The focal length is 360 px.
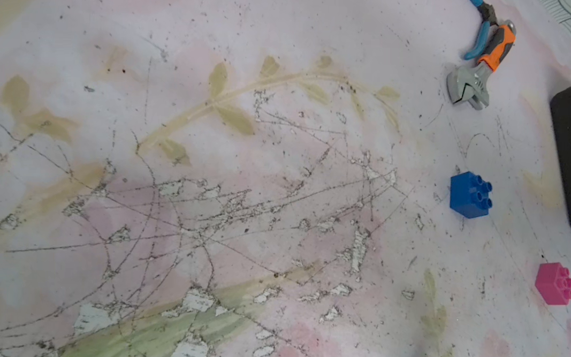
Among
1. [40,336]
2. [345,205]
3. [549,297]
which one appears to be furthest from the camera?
[549,297]

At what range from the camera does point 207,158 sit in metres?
0.226

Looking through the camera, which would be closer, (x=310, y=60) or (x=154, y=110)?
(x=154, y=110)

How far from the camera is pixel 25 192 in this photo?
6.61 inches

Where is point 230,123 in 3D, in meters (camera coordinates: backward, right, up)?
(-0.242, -0.037, 0.033)

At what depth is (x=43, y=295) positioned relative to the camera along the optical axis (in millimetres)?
159

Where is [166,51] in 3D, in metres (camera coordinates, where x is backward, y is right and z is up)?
(-0.231, -0.075, 0.072)

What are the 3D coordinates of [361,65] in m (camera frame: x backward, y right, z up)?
(-0.333, 0.066, 0.091)

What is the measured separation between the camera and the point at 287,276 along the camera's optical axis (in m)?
0.234

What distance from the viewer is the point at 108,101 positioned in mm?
202

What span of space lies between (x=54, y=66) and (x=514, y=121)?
0.491m

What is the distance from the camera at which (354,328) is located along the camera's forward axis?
25.3 centimetres

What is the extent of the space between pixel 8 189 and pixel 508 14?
2.016 feet

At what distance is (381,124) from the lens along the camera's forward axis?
32.7 cm

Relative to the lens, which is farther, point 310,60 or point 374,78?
point 374,78

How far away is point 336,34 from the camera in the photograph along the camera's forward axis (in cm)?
32.5

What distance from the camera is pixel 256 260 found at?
0.738ft

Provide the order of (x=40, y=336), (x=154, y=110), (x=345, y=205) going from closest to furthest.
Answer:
(x=40, y=336) → (x=154, y=110) → (x=345, y=205)

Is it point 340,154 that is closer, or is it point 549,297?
point 340,154

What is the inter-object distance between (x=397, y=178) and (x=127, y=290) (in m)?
0.236

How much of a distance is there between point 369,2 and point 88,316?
34.1cm

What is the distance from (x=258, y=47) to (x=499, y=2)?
0.424 metres

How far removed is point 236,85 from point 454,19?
320mm
